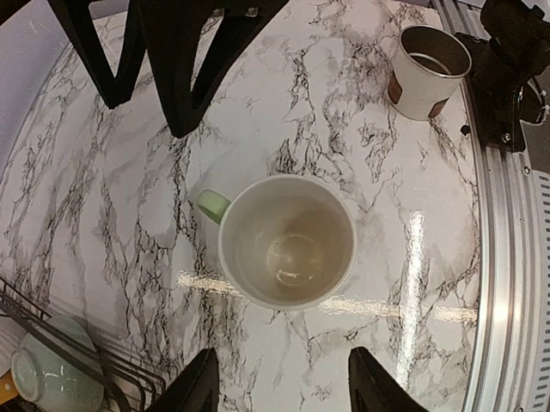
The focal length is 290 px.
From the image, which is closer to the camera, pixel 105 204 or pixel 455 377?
pixel 455 377

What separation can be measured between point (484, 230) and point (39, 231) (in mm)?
540

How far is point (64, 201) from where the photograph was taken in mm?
309

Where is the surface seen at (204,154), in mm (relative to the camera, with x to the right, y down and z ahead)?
(-81, -62, 303)

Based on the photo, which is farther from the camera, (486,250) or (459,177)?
(459,177)

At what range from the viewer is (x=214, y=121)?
12.41 inches

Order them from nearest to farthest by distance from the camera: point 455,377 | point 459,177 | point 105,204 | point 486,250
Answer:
point 455,377, point 486,250, point 459,177, point 105,204

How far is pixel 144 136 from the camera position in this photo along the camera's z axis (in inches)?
12.61

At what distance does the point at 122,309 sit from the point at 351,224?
0.249m

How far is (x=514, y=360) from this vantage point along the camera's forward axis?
0.675 feet

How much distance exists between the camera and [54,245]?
293mm

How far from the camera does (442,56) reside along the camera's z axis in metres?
0.249

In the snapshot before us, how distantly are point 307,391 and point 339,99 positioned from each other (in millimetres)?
304

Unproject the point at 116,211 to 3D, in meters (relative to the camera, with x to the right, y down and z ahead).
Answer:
(-0.186, -0.001, 0.295)

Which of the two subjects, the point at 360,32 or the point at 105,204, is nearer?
the point at 105,204

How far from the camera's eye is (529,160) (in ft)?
0.860

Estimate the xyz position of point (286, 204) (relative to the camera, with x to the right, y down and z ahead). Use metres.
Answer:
(0.005, -0.005, 0.208)

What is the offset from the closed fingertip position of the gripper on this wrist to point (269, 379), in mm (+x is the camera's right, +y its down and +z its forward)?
(-11, 98, 140)

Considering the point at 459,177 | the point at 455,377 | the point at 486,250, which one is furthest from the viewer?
the point at 459,177

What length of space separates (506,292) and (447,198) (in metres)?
0.120

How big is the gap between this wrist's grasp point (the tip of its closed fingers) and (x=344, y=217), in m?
0.099

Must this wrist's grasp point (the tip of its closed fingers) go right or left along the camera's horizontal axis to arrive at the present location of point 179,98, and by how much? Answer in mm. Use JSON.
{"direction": "left", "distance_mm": 41}

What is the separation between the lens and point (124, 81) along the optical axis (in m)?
0.130

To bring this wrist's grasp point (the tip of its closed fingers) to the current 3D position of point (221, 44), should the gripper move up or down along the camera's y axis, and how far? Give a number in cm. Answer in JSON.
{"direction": "up", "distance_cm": 13.0}

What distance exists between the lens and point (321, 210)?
0.649 feet

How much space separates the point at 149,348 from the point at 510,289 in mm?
374

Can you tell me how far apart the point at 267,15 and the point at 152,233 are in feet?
0.803
